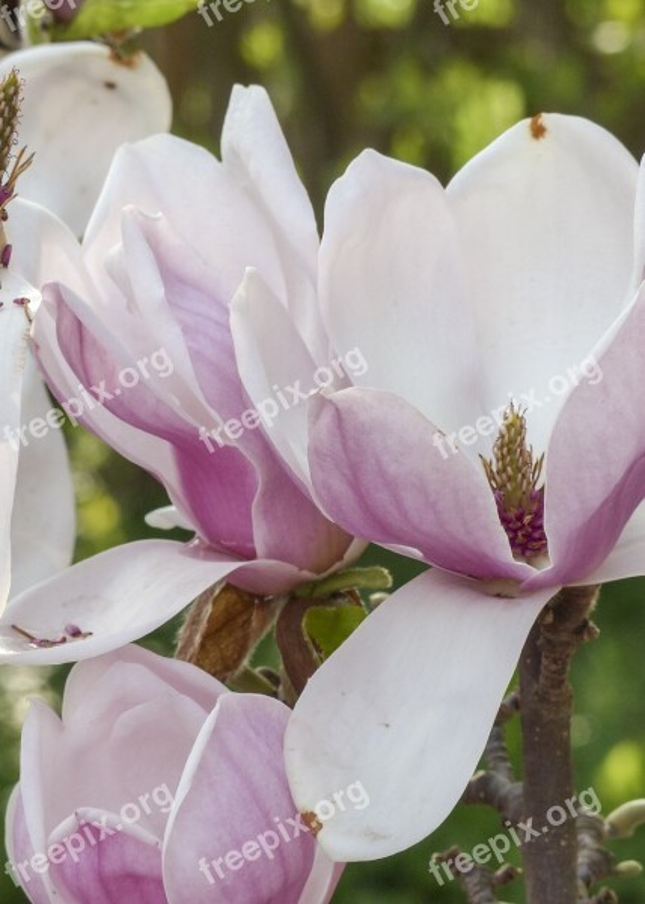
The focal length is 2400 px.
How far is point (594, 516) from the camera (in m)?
0.435
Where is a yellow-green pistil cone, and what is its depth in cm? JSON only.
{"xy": [517, 487], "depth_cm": 48.8}
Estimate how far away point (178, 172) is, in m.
0.483
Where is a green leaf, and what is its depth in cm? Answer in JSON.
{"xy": [348, 582], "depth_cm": 48.4}
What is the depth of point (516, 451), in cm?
48.3
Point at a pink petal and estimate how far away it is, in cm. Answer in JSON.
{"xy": [404, 484], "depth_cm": 43.1}
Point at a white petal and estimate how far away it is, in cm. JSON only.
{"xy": [544, 253], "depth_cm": 49.6}
